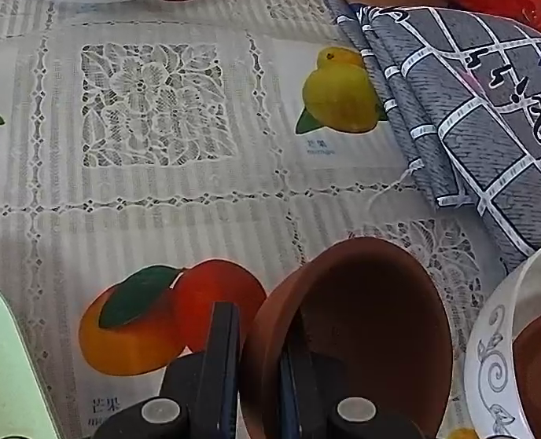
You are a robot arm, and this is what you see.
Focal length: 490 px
> depth of the spot at (480, 377)
I need it in millimeters.
Looking through the camera, the spot at (480, 377) is about 185 millimeters away.
> Give me the depth of the spot at (437, 97). I need it in millimeters.
Looking through the camera, the spot at (437, 97) is about 248 millimeters away.
> Do you think the spot at (285, 305) or the spot at (38, 170) is closer to the camera?
The spot at (285, 305) and the spot at (38, 170) differ in depth, and the closer of them is the spot at (285, 305).
